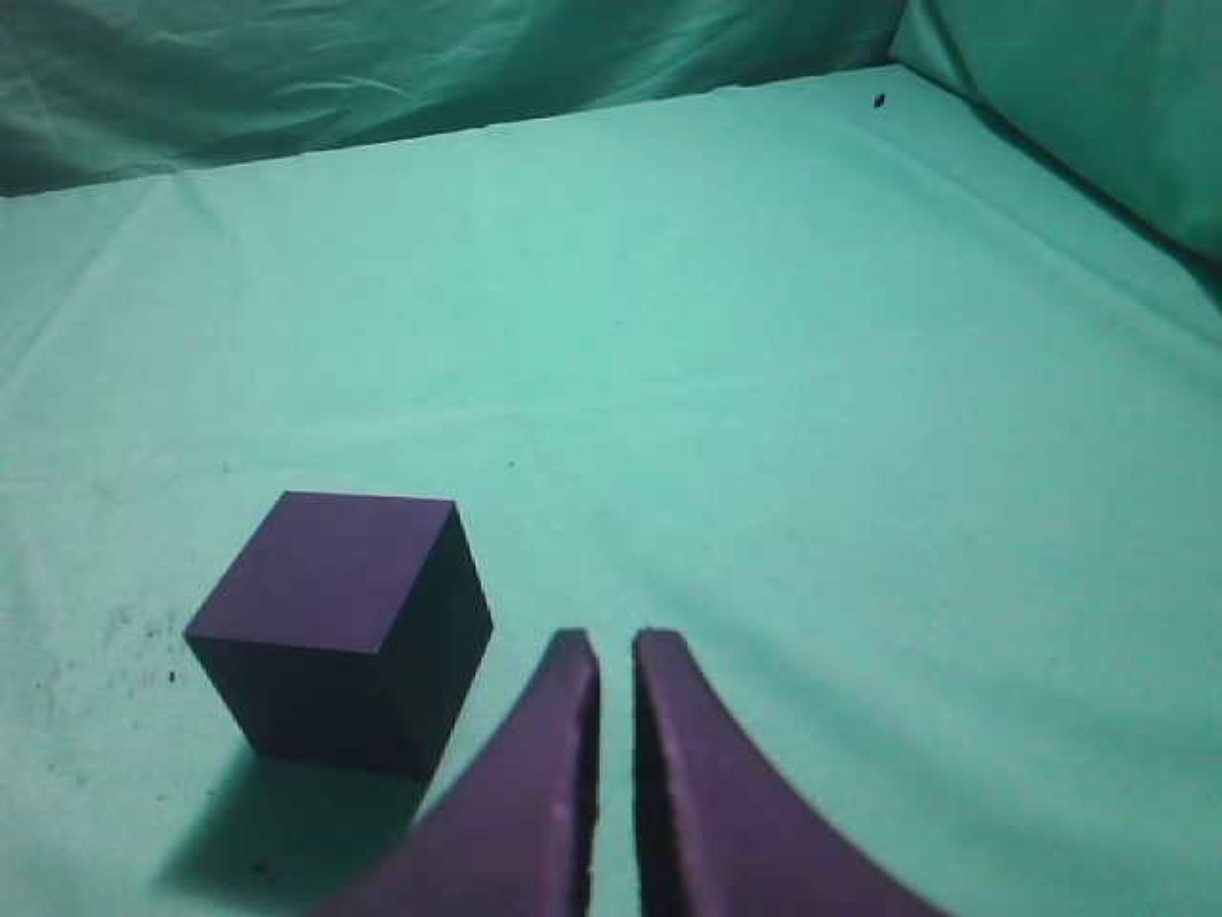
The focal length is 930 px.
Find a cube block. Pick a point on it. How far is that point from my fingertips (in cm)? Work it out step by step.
Where the fingertips would meet: pixel (606, 620), depth ≈ 12.1 cm
Cube block: pixel (342, 633), depth ≈ 22.7 cm
Ahead = object depth - fingertip depth = 22.7 - 12.1 = 10.6 cm
Right of the fingertips ≈ -6.5 cm
Down from the fingertips ≈ 2.5 cm
Total distance = √(ahead² + right² + down²) = √(10.6² + (-6.5)² + 2.5²) = 12.7 cm
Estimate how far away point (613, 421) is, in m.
0.379
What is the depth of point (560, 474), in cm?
35.6
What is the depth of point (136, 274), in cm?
55.2
